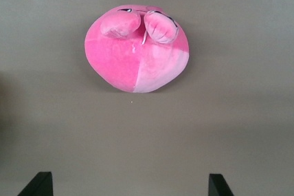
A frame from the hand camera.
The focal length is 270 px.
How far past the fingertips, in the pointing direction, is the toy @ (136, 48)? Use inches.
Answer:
10.2
